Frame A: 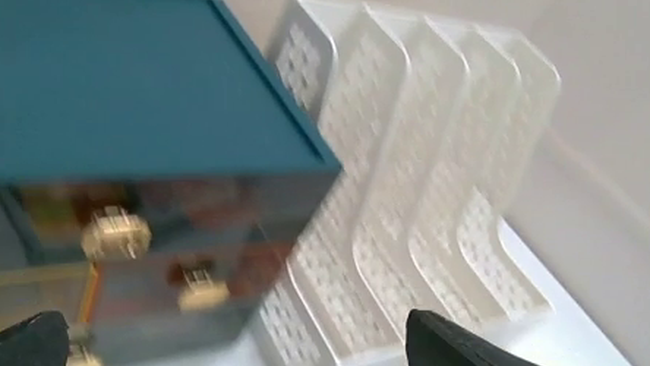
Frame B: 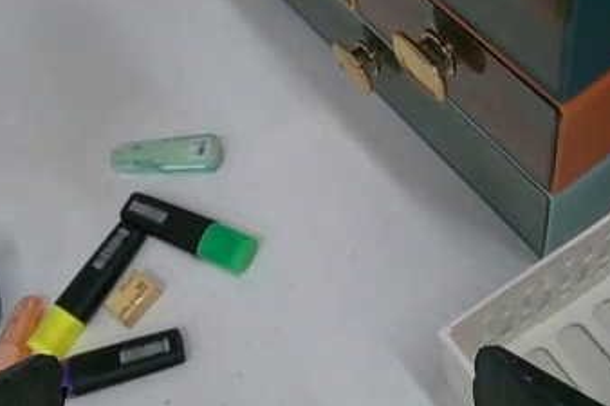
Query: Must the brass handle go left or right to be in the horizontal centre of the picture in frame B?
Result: left
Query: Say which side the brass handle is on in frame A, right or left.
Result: left
